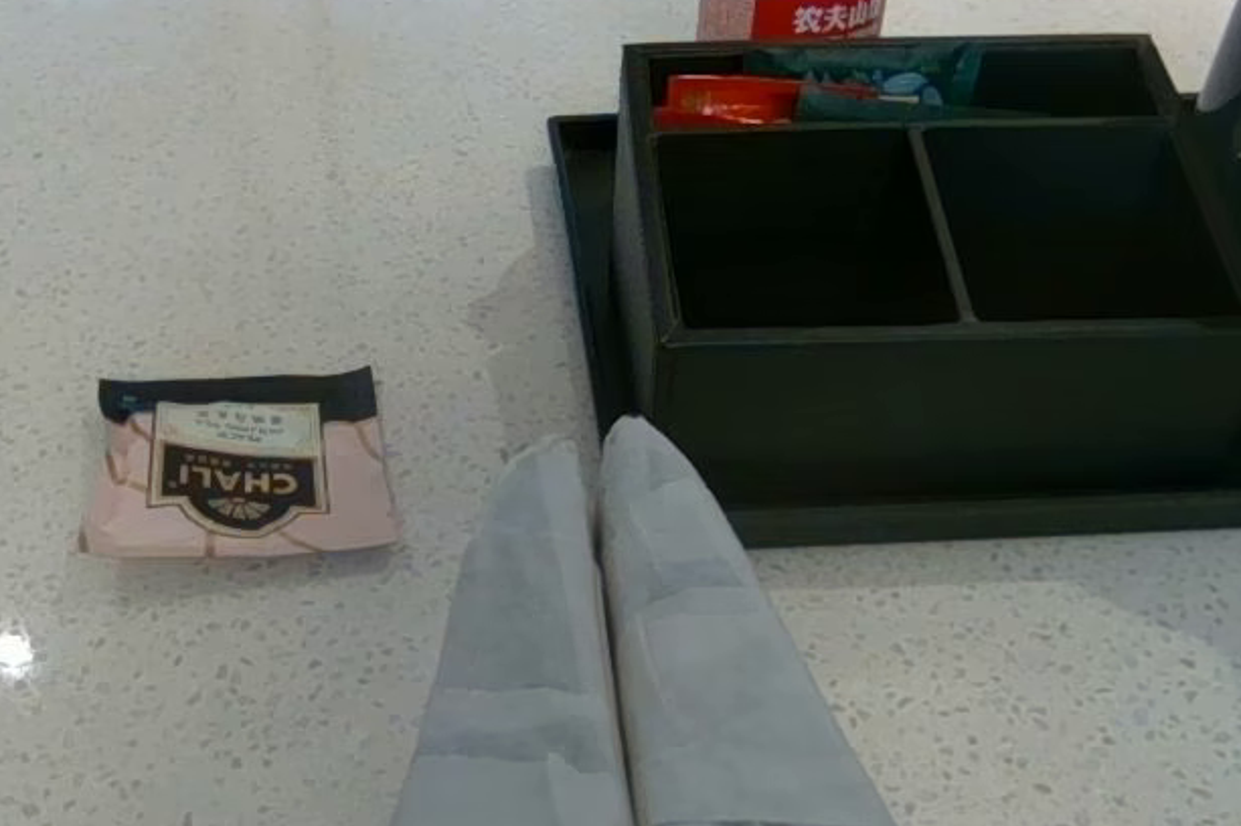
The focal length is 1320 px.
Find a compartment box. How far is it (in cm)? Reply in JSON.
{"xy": [940, 310], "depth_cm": 35.7}
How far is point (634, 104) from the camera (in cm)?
38.8
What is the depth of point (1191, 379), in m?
0.35
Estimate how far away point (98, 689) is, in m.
0.35
